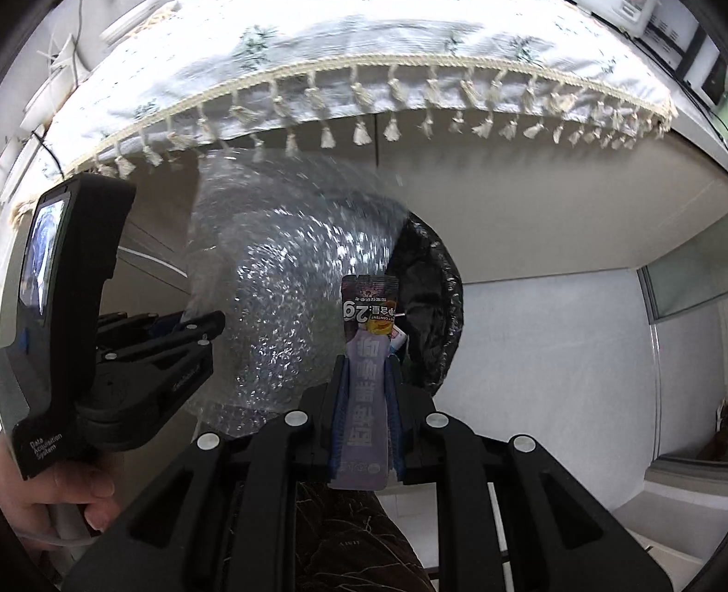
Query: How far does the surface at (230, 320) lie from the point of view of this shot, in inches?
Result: 5.9
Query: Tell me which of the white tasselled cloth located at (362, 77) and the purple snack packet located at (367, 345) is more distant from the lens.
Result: white tasselled cloth
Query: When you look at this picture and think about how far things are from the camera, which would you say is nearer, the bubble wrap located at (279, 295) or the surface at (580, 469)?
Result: bubble wrap located at (279, 295)
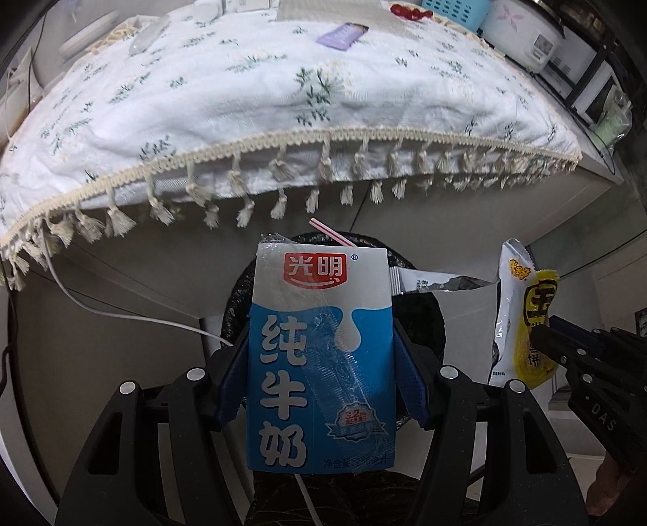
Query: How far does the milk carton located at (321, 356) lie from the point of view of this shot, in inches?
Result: 3.8
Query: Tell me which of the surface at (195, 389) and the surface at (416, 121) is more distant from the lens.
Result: surface at (416, 121)
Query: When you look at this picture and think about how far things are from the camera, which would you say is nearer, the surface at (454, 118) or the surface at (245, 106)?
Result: surface at (245, 106)
